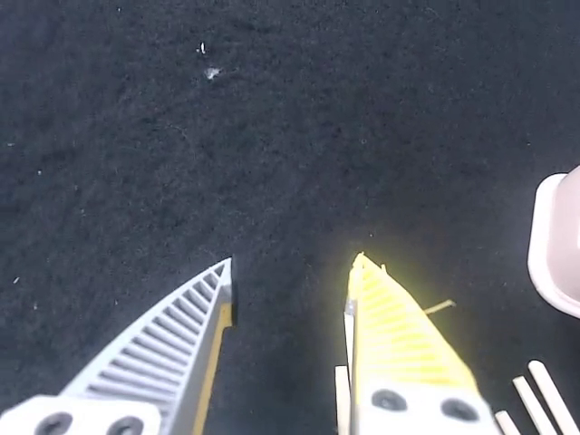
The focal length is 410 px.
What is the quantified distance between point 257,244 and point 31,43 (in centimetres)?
16.0

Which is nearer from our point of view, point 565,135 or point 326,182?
point 326,182

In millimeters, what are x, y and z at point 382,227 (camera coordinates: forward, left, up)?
(194, -44, -5)

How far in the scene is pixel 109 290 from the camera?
0.167 m

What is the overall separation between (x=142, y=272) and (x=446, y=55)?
20.9 cm

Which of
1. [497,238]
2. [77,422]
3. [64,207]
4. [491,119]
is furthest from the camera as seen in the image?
[491,119]

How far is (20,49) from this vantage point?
0.686ft

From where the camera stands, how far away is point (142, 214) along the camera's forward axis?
0.597 feet

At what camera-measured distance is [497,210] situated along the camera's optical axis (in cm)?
20.6

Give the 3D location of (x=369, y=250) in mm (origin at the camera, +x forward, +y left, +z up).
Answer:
(189, -37, -15)

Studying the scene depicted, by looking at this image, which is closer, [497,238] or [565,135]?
[497,238]

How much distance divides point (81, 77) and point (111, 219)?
8.1cm

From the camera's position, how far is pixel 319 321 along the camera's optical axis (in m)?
0.173

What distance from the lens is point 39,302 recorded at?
0.530 feet

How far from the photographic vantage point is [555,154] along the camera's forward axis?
224 millimetres

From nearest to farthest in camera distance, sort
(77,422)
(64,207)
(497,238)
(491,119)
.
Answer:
(77,422)
(64,207)
(497,238)
(491,119)

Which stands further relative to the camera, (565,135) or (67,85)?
(565,135)

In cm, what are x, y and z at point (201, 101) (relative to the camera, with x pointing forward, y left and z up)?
(21.0, 4.5, 5.9)

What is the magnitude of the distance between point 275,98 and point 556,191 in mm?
148

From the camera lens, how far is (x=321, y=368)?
0.166 metres

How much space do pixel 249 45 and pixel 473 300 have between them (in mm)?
175

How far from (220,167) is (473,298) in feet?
0.432

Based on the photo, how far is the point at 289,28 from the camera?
0.239 meters
